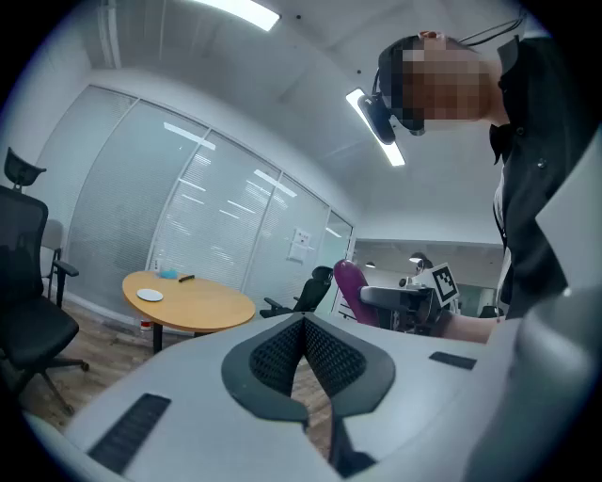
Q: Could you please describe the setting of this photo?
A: It appears to be an indoor office-like room with glass partitions, a wood-look floor and bright ceiling lights.
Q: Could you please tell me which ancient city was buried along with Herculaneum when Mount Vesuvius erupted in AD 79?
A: Pompeii was buried along with Herculaneum by that eruption.
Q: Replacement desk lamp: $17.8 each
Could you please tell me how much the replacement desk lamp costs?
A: $17.8 each
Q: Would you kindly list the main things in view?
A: In view are a round wooden-topped table, several office chairs, glass partitions, ceiling lights, a person wearing a headset, and the gripper's dark jaws.
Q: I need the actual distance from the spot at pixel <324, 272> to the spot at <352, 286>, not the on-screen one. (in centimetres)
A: ~131 centimetres
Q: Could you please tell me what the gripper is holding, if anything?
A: The gripper does not appear to be holding anything.
